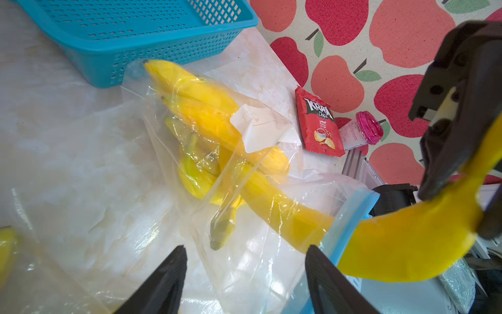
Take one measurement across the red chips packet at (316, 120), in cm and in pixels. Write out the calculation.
Actual span ≈ 19.4 cm
Edge pixels: (309, 93), (326, 154)
Span in pixels = √((326 − 309)² + (154 − 93)²) = 63 px
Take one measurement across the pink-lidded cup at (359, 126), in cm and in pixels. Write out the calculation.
Actual span ≈ 8.6 cm
Edge pixels: (356, 113), (364, 144)
Span in pixels = √((364 − 356)² + (144 − 113)²) = 32 px
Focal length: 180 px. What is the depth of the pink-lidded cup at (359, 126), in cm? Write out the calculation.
Depth = focal length × actual span ÷ span in pixels = 180 × 8.6 ÷ 32 = 48.4 cm
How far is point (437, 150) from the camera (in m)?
0.119
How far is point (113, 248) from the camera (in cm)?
19.8
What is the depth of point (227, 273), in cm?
25.1
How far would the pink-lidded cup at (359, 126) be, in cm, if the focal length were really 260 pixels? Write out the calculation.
Depth = focal length × actual span ÷ span in pixels = 260 × 8.6 ÷ 32 = 69.9 cm
